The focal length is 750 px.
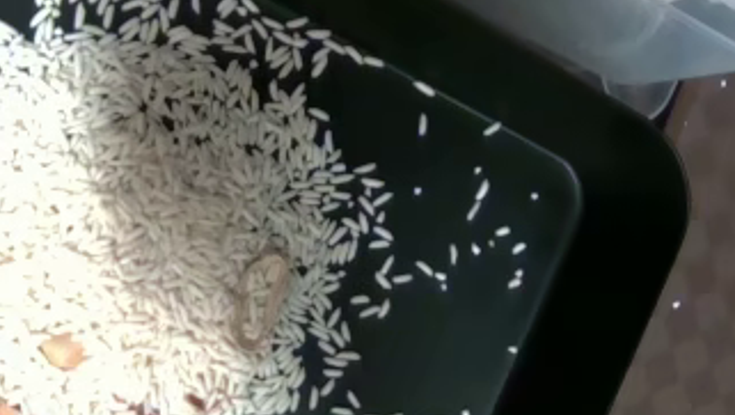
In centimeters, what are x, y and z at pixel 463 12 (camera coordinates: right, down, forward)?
(2.5, -5.1, 19.8)

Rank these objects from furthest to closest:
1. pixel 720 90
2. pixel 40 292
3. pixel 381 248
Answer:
pixel 720 90, pixel 381 248, pixel 40 292

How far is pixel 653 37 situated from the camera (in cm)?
18.3

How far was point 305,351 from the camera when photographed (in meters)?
0.22

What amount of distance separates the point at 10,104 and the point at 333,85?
86mm

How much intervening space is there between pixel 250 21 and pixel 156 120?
38 mm

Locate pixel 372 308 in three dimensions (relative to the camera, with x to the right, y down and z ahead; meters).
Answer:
(0.001, 0.030, 0.221)

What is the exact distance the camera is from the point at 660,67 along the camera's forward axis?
20.8cm

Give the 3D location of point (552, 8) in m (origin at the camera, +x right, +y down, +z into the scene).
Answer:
(0.048, -0.052, 0.194)

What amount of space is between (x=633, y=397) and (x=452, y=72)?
0.12 metres

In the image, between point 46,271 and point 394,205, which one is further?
point 394,205

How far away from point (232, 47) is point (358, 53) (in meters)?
0.04

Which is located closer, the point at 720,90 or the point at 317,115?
the point at 317,115

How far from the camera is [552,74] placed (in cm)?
20.4

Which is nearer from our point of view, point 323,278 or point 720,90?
point 323,278

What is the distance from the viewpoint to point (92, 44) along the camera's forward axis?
0.657 feet

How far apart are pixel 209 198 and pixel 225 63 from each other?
0.04 metres

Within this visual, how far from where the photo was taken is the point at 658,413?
0.25 meters

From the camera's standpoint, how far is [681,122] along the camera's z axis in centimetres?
24.5

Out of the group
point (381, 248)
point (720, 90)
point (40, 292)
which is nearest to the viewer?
point (40, 292)

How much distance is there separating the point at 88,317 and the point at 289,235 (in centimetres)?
5.9

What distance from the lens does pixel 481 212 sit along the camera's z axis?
0.751 feet

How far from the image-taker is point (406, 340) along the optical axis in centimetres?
22.4
